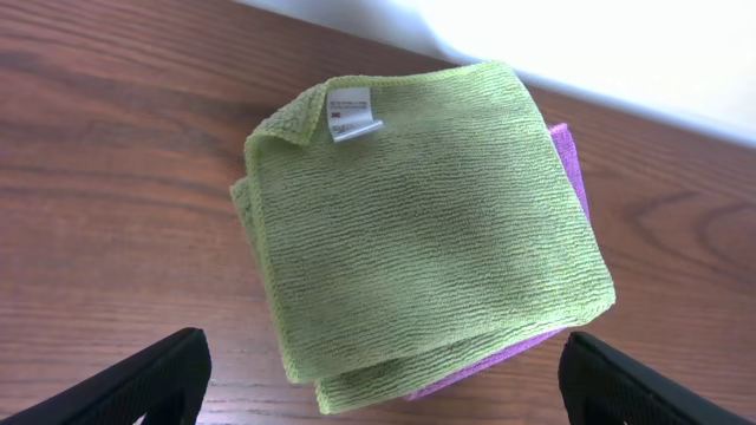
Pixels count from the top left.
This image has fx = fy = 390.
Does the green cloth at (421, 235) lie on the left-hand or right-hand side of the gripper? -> right
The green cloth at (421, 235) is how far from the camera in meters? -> 0.161 metres
